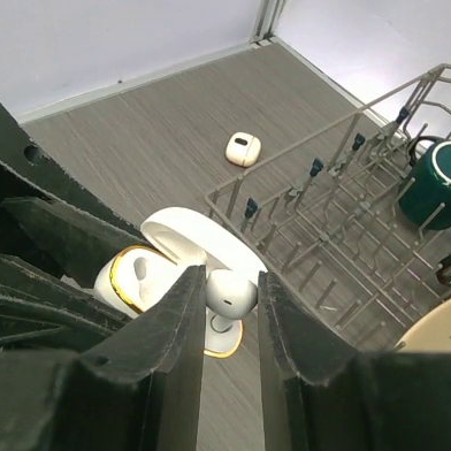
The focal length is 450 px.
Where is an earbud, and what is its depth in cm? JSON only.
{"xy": [230, 292], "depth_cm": 14.2}
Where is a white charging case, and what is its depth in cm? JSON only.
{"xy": [243, 146], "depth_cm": 61.6}
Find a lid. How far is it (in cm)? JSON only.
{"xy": [186, 236], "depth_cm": 15.2}
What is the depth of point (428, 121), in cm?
69.1
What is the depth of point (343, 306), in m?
0.520
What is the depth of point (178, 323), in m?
0.095
